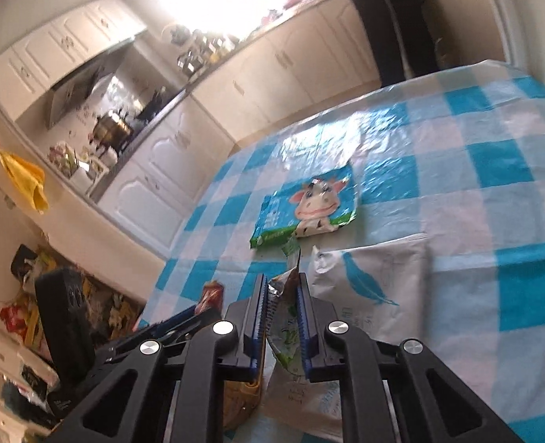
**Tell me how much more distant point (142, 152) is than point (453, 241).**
approximately 126.9 cm

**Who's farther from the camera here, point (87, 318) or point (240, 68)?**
point (240, 68)

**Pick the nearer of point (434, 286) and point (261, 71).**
point (434, 286)

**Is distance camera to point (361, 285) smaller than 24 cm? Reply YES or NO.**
YES

